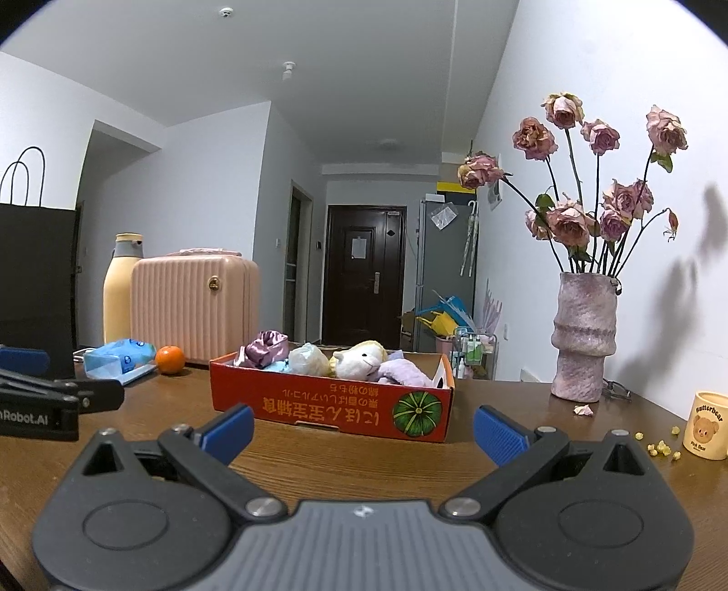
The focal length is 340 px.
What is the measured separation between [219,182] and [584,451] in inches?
133.01

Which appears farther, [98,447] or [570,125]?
[570,125]

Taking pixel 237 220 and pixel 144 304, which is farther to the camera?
pixel 237 220

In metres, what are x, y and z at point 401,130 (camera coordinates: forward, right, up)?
(3.319, 0.401, 2.212)

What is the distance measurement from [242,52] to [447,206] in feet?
7.484

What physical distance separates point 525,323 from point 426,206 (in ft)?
6.145

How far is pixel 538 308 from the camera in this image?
1.380 meters

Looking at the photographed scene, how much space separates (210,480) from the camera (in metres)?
0.062

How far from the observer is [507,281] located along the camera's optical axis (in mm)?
1918

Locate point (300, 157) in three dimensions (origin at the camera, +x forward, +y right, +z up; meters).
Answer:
(3.630, -0.778, 2.044)

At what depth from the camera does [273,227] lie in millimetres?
3203

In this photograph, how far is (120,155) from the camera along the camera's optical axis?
292.6cm

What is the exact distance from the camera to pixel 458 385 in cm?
64.5

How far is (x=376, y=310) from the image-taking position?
4976 millimetres

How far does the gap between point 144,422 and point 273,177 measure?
3.165 metres

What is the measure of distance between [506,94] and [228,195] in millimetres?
2469

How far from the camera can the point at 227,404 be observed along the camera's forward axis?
43.6 cm

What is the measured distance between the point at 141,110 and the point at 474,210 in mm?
3555

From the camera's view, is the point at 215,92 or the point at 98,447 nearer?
the point at 98,447

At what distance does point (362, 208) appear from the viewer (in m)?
4.849

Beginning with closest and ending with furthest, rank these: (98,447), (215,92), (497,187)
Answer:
(98,447) < (497,187) < (215,92)

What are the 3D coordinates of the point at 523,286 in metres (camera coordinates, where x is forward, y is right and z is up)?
(1.614, 0.817, 0.215)

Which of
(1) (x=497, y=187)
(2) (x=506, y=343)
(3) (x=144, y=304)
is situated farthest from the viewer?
(1) (x=497, y=187)
